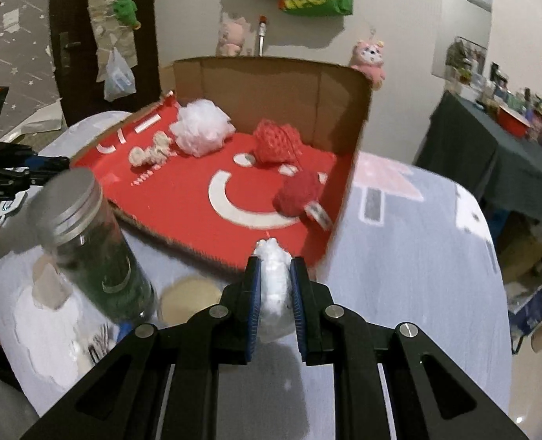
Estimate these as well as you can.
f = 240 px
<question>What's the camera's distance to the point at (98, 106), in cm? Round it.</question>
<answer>I'd estimate 106 centimeters.</answer>
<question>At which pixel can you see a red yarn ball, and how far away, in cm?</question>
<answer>(298, 192), 25 centimeters</answer>
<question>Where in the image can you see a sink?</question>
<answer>I don't see a sink.</answer>
